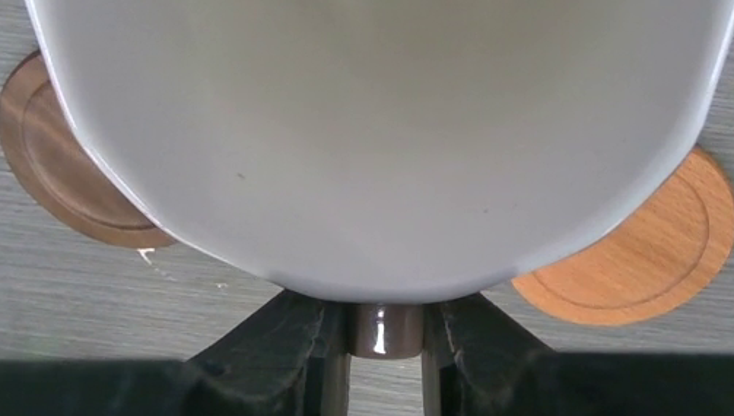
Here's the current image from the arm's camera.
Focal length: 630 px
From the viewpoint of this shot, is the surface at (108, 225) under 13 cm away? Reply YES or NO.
NO
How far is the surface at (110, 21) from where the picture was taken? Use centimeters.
About 8.3 cm
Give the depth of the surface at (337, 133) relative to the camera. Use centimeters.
About 10.4 cm
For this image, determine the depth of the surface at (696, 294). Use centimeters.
About 24.7 cm
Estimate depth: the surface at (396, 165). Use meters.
About 0.100 m
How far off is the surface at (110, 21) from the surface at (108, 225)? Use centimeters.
About 20.2 cm
